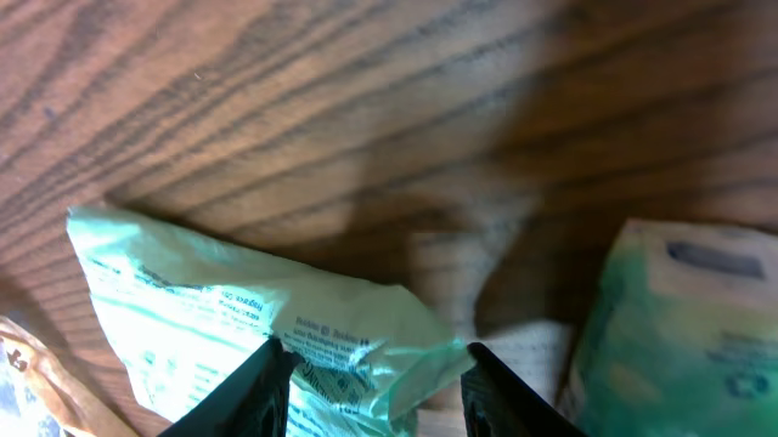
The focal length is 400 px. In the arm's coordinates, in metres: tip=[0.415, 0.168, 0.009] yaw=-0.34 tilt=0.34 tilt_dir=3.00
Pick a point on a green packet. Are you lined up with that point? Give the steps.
Green packet: pixel (196, 295)
Spot straight below the gripper: (384, 361)
Offset right in the picture ~ -0.051 m
Offset up in the picture ~ 0.007 m
Picture right, in the arm's axes = (cos(yaw), sin(yaw)) = (cos(-0.34), sin(-0.34)) = (0.943, -0.333)
Picture up, in the arm's axes = (-sin(yaw), cos(yaw)) = (0.333, 0.943)
Move = offset right * picture right + offset up * picture up = -0.051 * (0.943, -0.333) + 0.007 * (0.333, 0.943) = (-0.046, 0.024) m
Target = tip + move = (0.415, 0.168) + (-0.046, 0.024) = (0.369, 0.192) m
Distance to move = sqrt((-0.046)**2 + 0.024**2) = 0.052 m
Lined up (within 0.02 m)? 0.052 >= 0.02, so no
